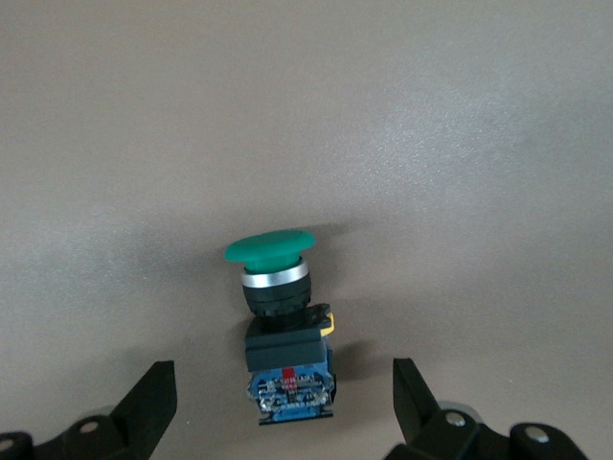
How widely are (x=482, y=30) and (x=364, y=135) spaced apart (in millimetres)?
69

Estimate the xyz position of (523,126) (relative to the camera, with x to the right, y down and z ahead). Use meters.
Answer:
(0.097, -0.048, 0.166)

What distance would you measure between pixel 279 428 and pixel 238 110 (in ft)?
0.51

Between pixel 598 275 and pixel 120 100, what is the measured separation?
23.7 centimetres

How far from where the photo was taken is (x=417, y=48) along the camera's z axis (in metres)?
0.17

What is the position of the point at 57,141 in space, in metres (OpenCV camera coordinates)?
(-0.120, -0.043, 0.176)

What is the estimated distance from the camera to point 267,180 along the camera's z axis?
17.3 cm

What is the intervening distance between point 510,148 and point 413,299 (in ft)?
0.27

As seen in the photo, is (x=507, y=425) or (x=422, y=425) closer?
(x=422, y=425)

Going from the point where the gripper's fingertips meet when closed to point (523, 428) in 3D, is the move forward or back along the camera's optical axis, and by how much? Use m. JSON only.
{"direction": "back", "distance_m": 0.066}

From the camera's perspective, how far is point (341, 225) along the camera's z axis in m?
0.17

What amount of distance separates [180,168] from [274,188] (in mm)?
45

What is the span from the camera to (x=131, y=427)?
0.373 feet

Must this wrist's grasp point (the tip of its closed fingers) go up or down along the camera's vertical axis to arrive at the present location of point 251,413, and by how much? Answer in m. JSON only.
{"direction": "down", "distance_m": 0.029}

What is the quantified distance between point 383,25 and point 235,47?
0.223ft

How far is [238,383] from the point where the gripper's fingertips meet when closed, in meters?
0.03

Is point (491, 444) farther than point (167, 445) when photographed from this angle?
No

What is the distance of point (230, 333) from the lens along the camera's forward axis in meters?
0.18

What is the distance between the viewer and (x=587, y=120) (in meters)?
0.16

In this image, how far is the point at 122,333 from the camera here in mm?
182

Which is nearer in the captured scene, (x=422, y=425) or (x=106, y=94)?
(x=422, y=425)

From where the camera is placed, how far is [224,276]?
6.96 inches

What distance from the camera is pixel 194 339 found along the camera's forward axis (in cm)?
18.0

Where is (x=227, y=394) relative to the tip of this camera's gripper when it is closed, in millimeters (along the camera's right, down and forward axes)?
(-29, 20, 16)

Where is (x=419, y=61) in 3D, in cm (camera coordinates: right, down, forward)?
(4.9, -7.6, 16.6)
